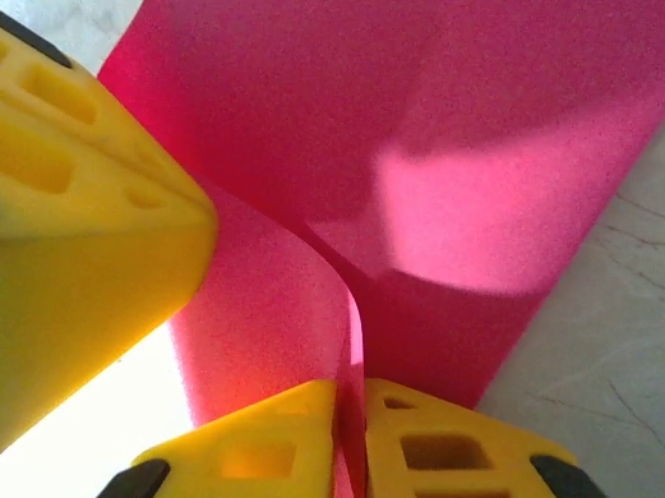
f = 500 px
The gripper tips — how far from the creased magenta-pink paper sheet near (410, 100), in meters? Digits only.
0.056
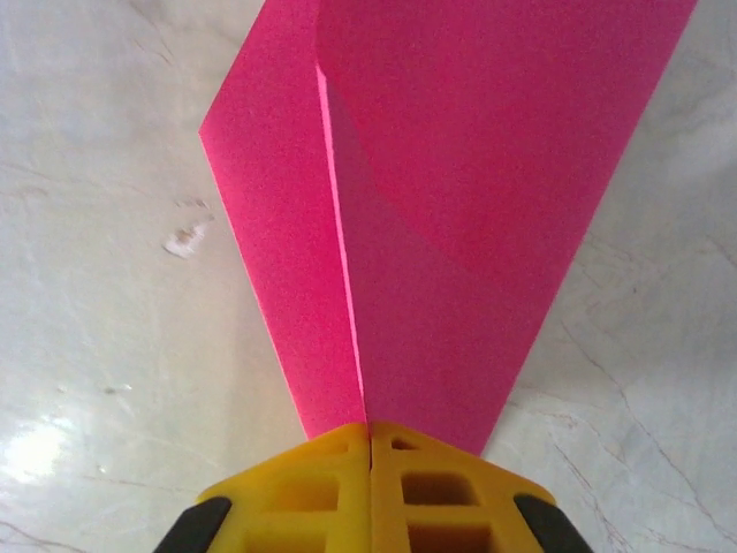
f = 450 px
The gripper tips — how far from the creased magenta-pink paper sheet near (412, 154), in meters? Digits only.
0.063
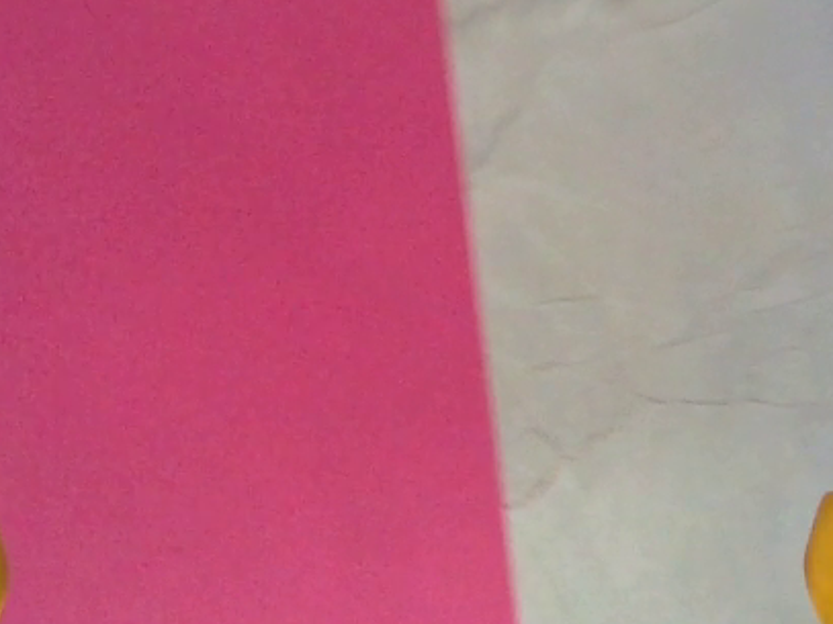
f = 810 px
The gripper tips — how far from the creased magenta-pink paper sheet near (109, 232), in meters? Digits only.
0.087
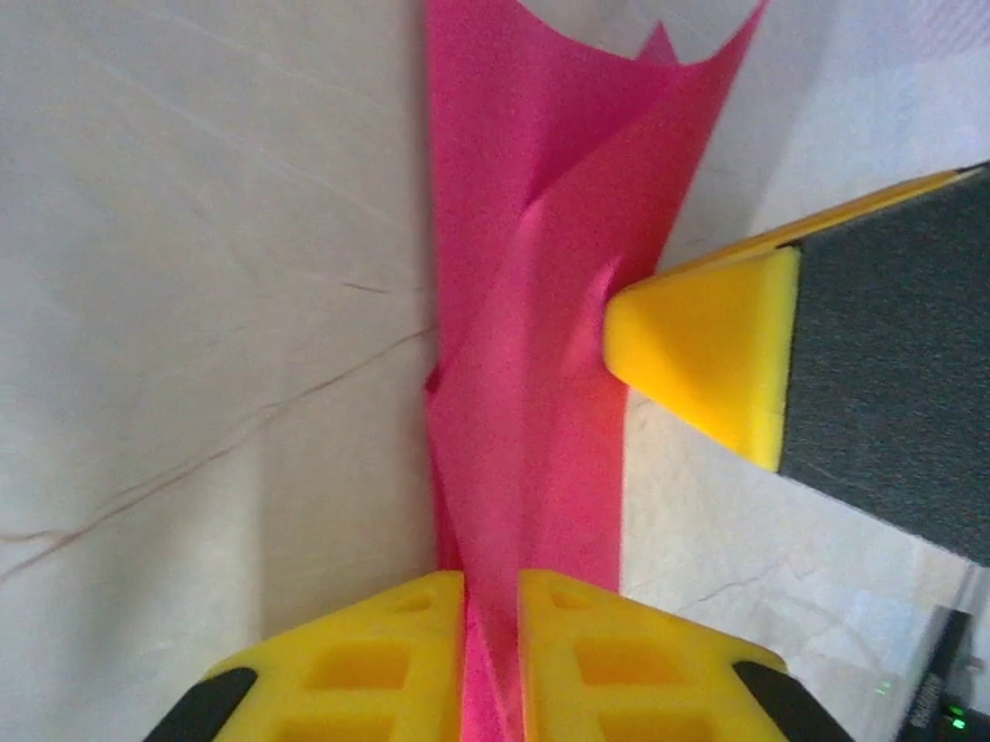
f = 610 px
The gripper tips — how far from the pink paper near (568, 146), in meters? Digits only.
0.076
